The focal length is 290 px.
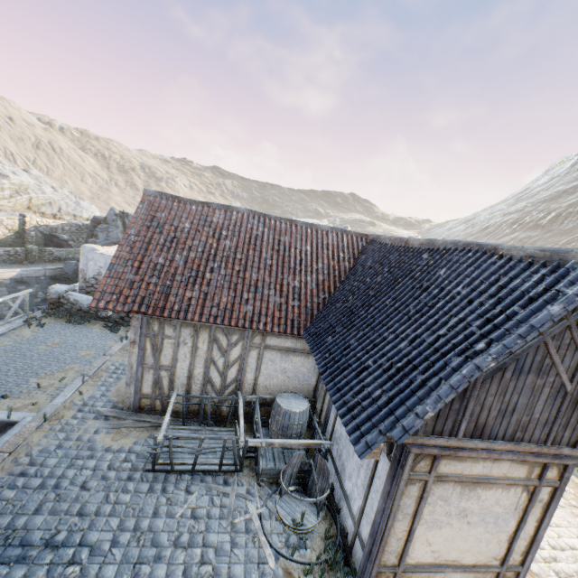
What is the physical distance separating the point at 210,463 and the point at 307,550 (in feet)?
8.62

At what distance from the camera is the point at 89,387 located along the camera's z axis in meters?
8.63

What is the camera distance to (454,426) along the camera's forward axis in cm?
428

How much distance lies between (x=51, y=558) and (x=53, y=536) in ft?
1.24

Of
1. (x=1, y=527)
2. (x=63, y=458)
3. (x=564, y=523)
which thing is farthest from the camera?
(x=564, y=523)

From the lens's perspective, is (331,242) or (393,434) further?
(331,242)

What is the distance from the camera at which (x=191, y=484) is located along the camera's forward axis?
6.21 meters

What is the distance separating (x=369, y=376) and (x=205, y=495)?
437 cm

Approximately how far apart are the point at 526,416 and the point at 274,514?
16.3 ft

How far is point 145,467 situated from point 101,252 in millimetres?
10482

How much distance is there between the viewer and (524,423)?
14.6 feet

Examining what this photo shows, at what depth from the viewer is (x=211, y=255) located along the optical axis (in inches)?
338

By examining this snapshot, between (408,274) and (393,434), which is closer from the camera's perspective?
(393,434)

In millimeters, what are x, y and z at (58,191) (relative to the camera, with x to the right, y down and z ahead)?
(-23928, -10161, 29969)

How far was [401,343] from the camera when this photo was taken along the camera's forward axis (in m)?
4.98

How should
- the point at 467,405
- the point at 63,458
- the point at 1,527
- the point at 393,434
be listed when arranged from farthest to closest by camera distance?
the point at 63,458 > the point at 1,527 > the point at 467,405 > the point at 393,434

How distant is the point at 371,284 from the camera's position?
7508mm

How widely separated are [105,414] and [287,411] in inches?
189

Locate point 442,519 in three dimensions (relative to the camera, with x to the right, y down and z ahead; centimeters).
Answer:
(247, 370, 463)

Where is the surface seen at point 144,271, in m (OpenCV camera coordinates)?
(-3.91, -0.48, 7.84)

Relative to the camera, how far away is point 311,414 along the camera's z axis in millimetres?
7754

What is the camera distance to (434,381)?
151 inches

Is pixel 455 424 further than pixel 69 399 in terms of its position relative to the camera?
No
